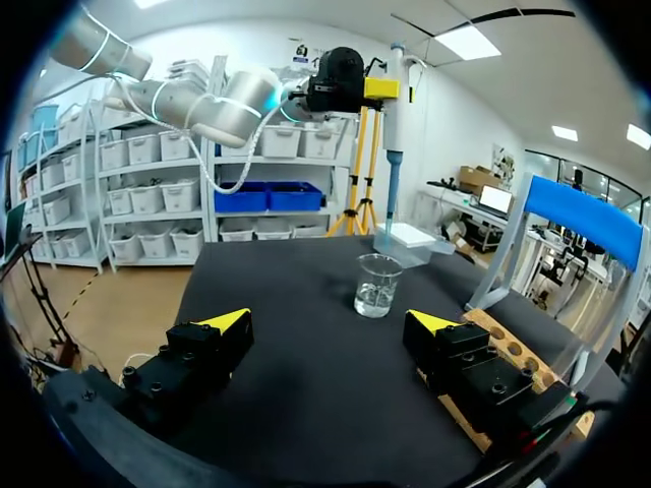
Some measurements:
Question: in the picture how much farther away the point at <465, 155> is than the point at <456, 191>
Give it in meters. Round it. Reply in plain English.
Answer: 0.8m more distance.

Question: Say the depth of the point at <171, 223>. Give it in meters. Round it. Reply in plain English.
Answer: Maybe 1.6m.

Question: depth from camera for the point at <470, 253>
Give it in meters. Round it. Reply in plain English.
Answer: Somewhere near 2.0m.

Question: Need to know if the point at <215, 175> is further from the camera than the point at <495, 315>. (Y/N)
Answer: Y.

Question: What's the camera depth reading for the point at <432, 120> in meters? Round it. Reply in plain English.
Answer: That's 2.4m.

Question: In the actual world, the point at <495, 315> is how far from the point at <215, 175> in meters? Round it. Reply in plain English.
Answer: roughly 1.9m

